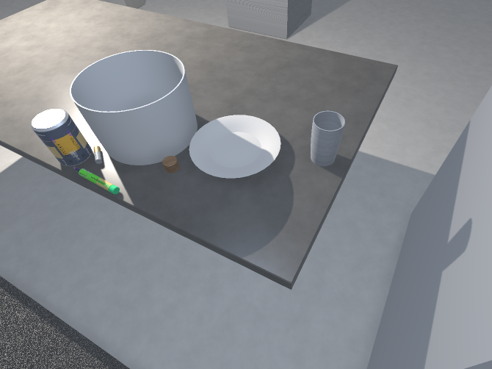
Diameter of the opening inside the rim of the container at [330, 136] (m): 0.060 m
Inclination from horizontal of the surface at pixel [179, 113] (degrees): 89 deg
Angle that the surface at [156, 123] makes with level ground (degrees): 89 deg
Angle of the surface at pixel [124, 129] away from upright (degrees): 1 deg
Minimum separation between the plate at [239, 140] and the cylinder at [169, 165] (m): 0.029 m
